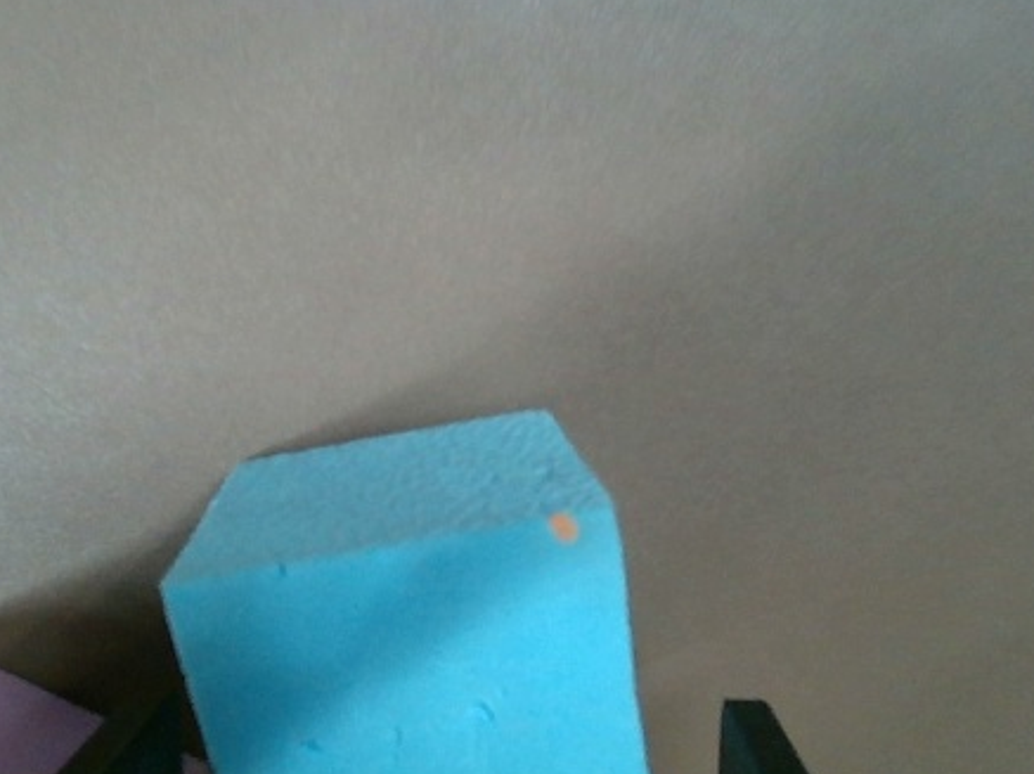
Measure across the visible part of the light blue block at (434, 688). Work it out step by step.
Actual span ≈ 5.6 cm
Edges: (204, 729), (631, 654)
Span in the image = sqrt((631 - 204)^2 + (729 - 654)^2) = 434 px
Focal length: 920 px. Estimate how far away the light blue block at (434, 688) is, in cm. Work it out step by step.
Depth = focal length * actual span / span in the image = 920 * 5.6 / 434 = 11.9 cm
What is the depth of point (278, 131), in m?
0.16
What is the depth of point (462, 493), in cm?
13.3
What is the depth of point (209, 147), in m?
0.16
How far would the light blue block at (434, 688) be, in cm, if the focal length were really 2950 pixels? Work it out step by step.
Depth = focal length * actual span / span in the image = 2950 * 5.6 / 434 = 38.1 cm
